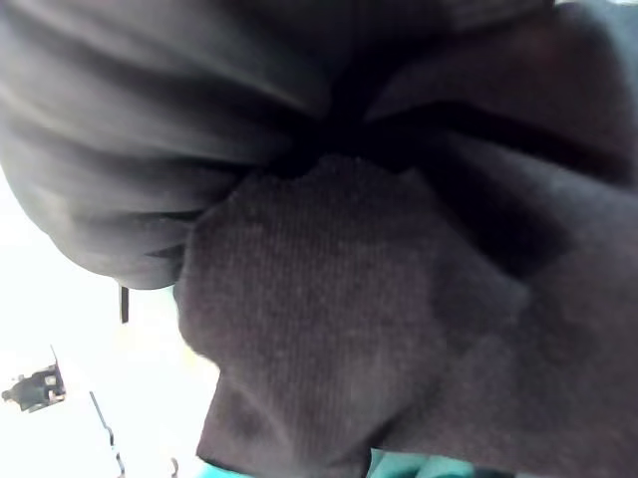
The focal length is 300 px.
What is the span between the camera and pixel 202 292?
0.063m

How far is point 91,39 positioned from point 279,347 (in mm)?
54

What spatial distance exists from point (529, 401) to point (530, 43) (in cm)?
6.5

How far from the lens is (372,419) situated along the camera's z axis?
6.0 centimetres

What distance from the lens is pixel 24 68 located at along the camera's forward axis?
3.6 centimetres

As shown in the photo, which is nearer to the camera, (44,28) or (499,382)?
(44,28)

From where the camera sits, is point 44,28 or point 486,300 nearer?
point 44,28

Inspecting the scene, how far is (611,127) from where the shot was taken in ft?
0.175

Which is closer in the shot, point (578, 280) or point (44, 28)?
point (44, 28)

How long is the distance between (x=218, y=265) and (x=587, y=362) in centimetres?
7.1

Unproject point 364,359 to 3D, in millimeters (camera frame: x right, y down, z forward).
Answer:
(10, 20, 57)

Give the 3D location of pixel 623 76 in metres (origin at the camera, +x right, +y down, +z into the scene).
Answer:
(0.056, -0.032, 0.052)

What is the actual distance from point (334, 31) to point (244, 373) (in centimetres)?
6.1

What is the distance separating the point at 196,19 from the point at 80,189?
0.036 metres

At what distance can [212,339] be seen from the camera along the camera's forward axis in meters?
0.063

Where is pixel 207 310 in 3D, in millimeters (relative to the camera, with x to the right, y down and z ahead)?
(-22, 12, 62)

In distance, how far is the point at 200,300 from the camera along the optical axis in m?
0.063

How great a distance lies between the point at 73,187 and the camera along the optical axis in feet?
0.170

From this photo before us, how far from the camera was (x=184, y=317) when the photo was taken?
0.208 feet

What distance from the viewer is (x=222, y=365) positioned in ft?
0.209
